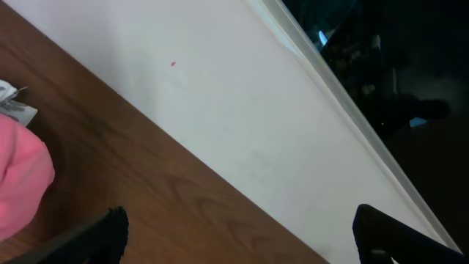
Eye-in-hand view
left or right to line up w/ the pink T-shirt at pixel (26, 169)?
left
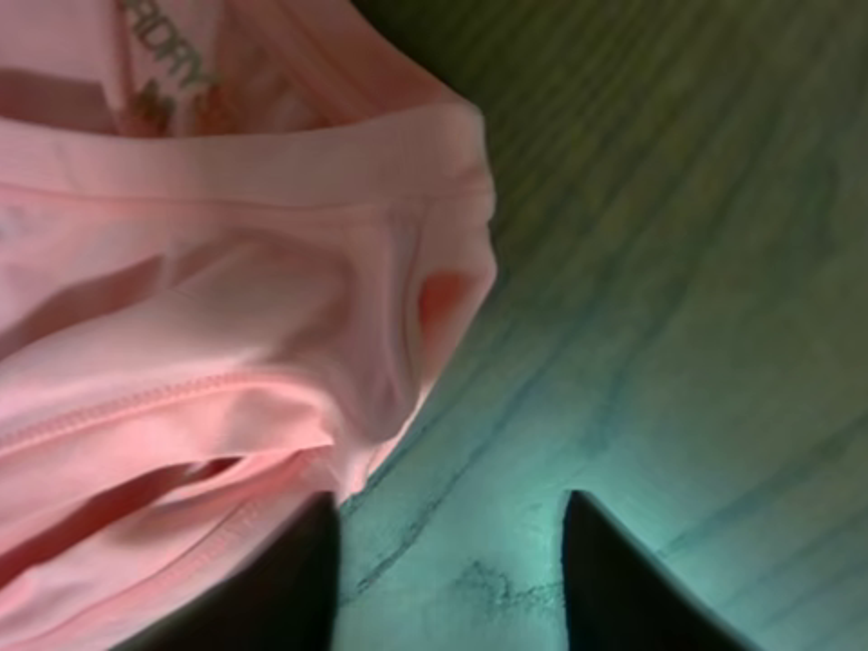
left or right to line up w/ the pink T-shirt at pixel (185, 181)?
left
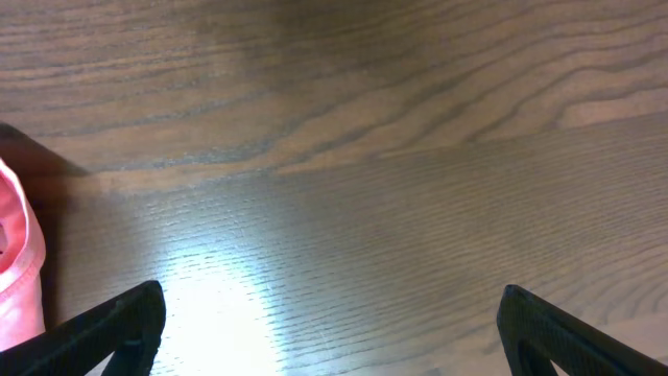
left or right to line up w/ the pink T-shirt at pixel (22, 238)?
left
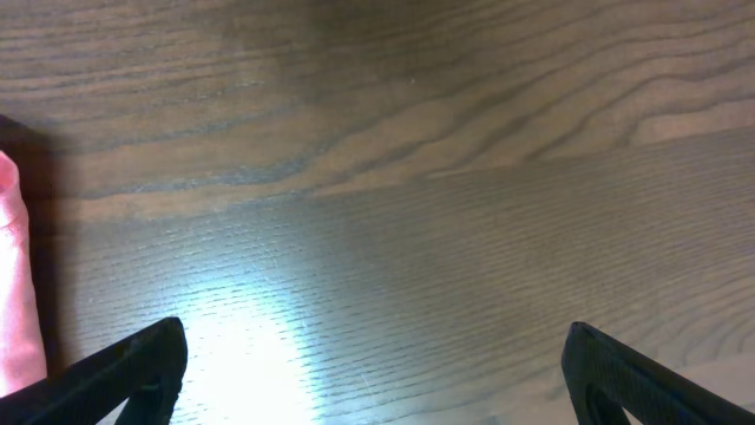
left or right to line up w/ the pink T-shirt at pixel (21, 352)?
left
